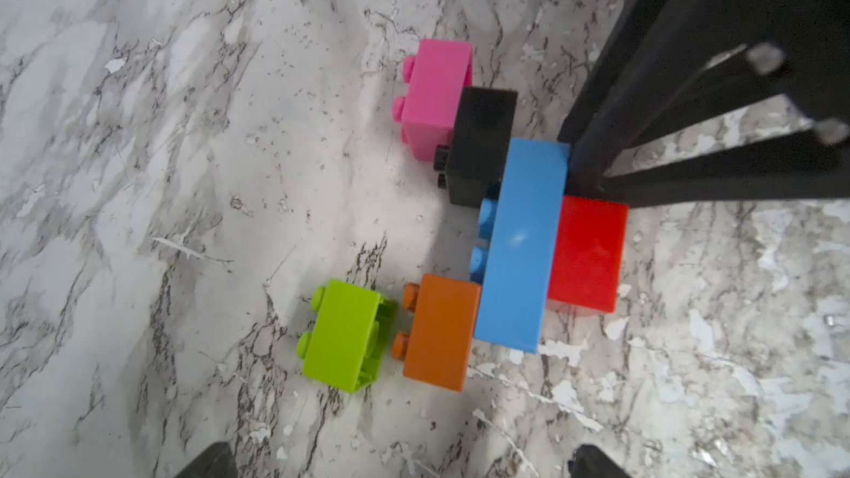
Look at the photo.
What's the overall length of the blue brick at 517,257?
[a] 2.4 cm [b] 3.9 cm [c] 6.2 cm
c

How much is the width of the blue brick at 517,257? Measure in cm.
1.9 cm

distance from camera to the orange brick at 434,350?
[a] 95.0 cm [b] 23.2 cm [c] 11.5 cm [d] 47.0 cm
c

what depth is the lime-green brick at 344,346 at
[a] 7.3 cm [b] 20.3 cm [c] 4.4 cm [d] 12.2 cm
d

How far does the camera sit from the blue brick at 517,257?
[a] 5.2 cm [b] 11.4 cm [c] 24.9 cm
b

